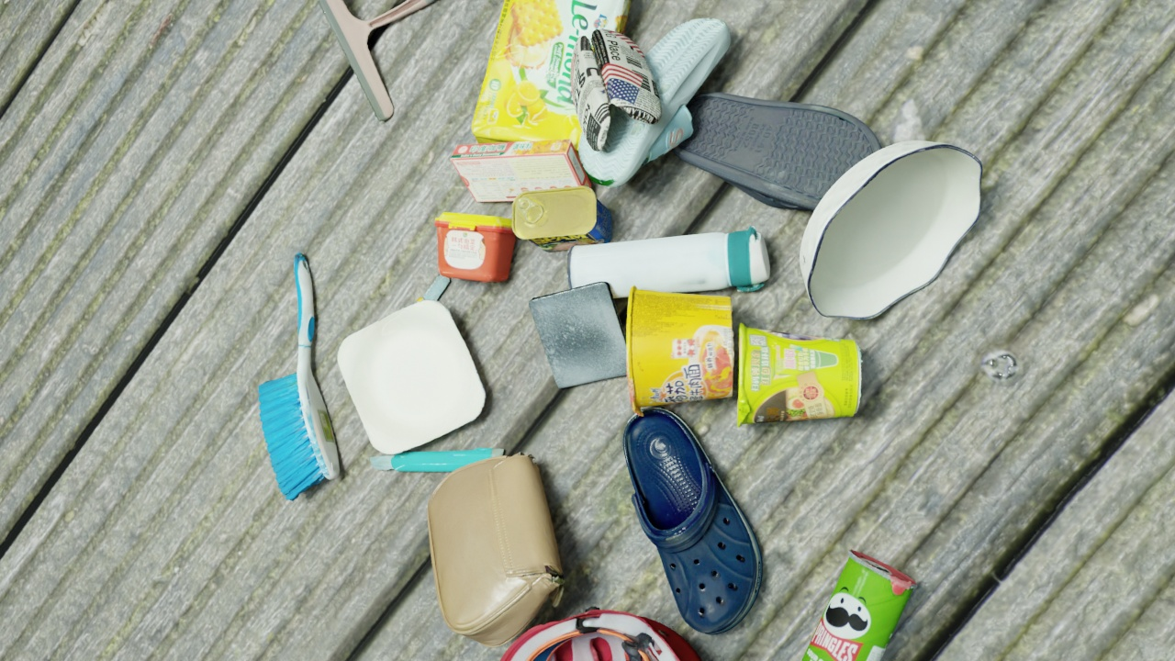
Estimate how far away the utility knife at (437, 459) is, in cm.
104.5
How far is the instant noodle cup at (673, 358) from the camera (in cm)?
91.6
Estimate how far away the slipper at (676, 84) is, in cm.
96.2
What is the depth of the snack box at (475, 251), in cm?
102.9
